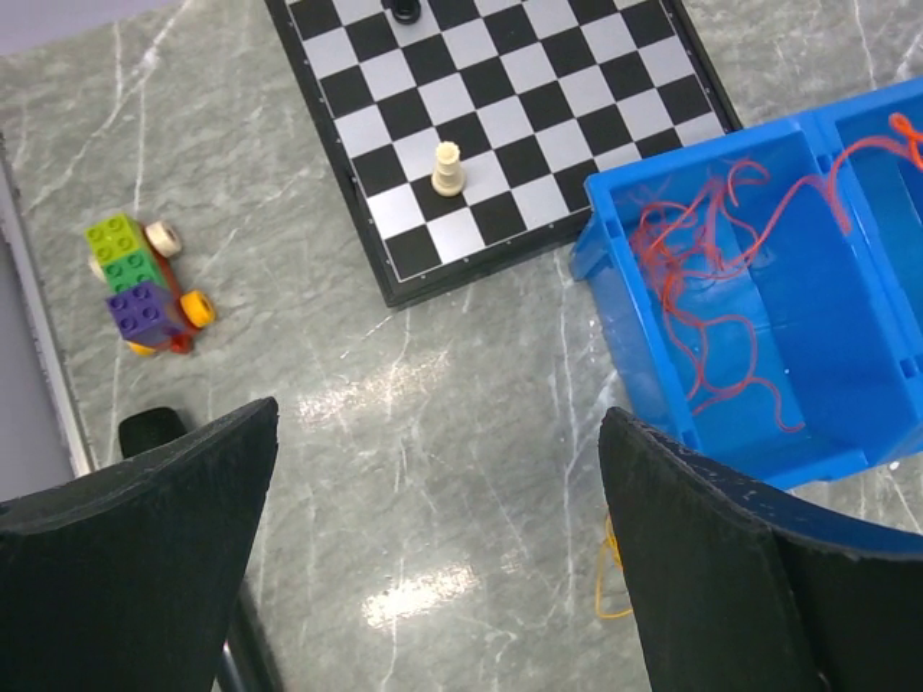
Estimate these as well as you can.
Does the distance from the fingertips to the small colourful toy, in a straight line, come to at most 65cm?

yes

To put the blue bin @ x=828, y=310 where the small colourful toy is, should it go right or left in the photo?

left

